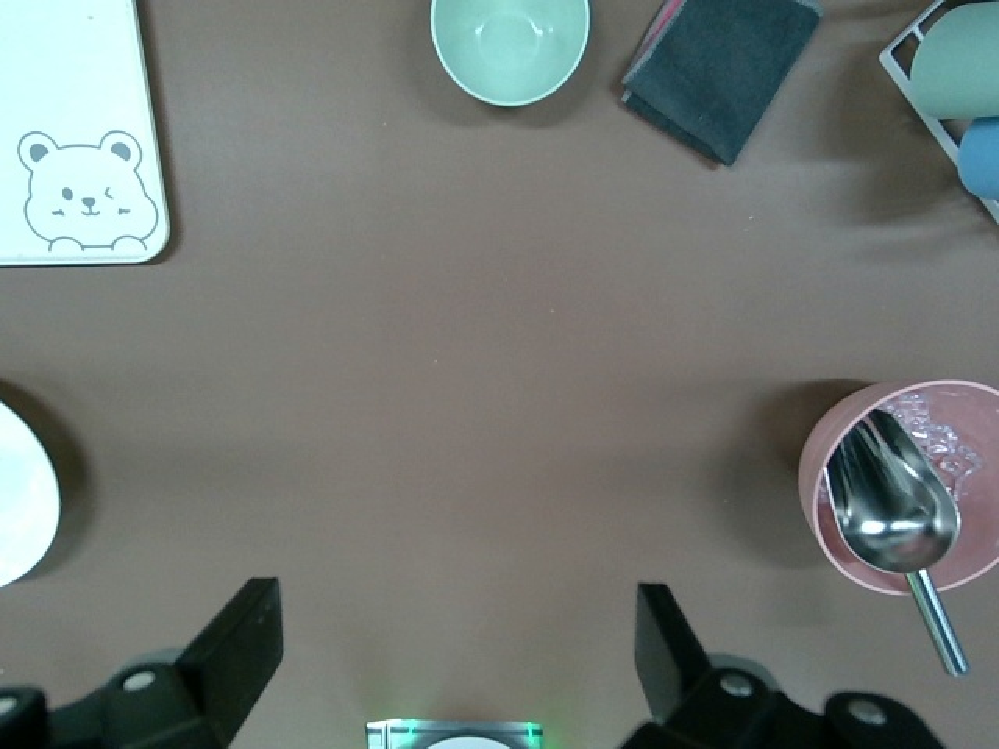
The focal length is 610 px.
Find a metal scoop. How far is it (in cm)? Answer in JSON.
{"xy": [895, 515], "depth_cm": 52.7}
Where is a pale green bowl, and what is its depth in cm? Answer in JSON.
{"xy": [512, 47], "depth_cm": 49.4}
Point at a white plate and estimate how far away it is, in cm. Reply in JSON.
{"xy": [24, 500], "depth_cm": 57.9}
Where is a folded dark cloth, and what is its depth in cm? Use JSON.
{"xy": [726, 70], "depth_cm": 49.2}
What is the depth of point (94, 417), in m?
0.58
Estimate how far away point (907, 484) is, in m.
0.52
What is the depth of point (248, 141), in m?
0.52
